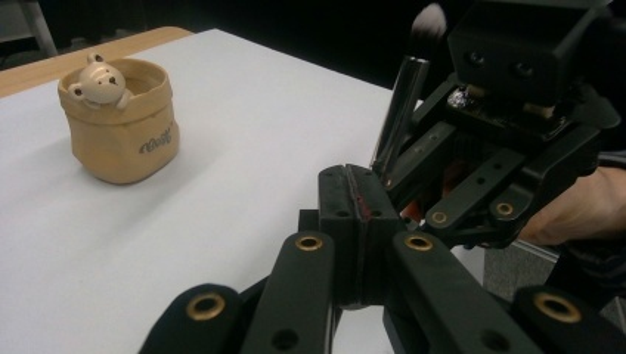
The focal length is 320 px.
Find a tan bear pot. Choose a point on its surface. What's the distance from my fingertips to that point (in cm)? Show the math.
Where the fingertips would meet: at (340, 198), depth ≈ 11.4 cm
Tan bear pot: at (121, 121), depth ≈ 23.7 cm
Forward = object depth - fingertip depth = 23.7 - 11.4 = 12.3 cm
Right of the fingertips ≈ -15.2 cm
Down from the fingertips ≈ -4.9 cm
Straight-line distance = √(forward² + right² + down²) = √(12.3² + (-15.2)² + (-4.9)²) = 20.2 cm
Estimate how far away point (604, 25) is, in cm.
11.3
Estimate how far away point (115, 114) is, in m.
0.232
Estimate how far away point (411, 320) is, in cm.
6.8
